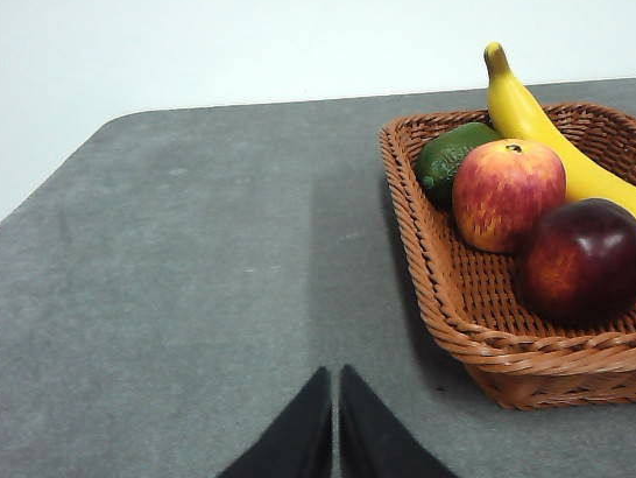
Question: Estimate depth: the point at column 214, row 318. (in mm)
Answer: 330 mm

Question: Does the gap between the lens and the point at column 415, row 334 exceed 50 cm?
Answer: No

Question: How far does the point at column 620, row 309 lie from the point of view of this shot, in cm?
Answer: 26.9 cm

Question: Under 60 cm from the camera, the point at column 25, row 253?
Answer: Yes

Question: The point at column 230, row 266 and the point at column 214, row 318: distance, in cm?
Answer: 5.8 cm

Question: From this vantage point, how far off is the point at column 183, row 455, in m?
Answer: 0.246 m

